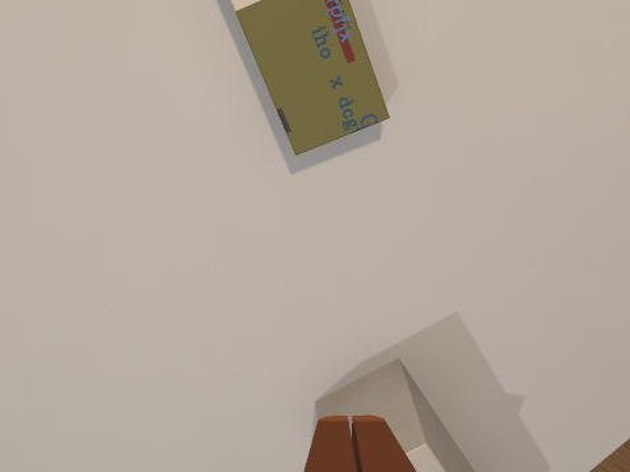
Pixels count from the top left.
1. How long would a straight line from the box at [313, 67] to the spot at [257, 449] be? No need to be exact. Answer in a sentence.
The 3D distance between the box at [313, 67] and the spot at [257, 449] comes to 289 millimetres.
2. How long would a straight line from the spot at [511, 220] to the spot at [519, 190] be? No need to be exact. Answer in a sentence.
The 3D distance between the spot at [511, 220] and the spot at [519, 190] comes to 21 millimetres.
3. How long would a straight line from the spot at [549, 420] to the spot at [189, 441] be? No need to be exact. Answer in a sentence.
The 3D distance between the spot at [549, 420] and the spot at [189, 441] comes to 269 millimetres.
4. How long would a straight line from the spot at [505, 104] to the spot at [95, 396] be? No need to be exact. Answer in a sentence.
The 3D distance between the spot at [505, 104] and the spot at [95, 396] comes to 340 millimetres.
5. For this photo, is the spot at [511, 220] or the spot at [549, 420] closer to the camera? Answer in a sentence.
Weighing the spot at [511, 220] against the spot at [549, 420] for camera distance, the nearer is the spot at [511, 220].
6. Now determine: the box at [313, 67] or the spot at [257, 449], which is farther from the camera? Answer in a sentence.
Of the box at [313, 67] and the spot at [257, 449], the one farther from the camera is the spot at [257, 449].
7. Given the spot at [505, 104] and the spot at [95, 396], return the one farther from the camera. Answer in a sentence.
Comparing the spot at [95, 396] and the spot at [505, 104], the more distant object is the spot at [95, 396].
8. Compute the depth of the spot at [189, 441] in camera coordinates. No need to be exact. Answer in a sentence.
In camera coordinates, the spot at [189, 441] has a depth of 497 millimetres.
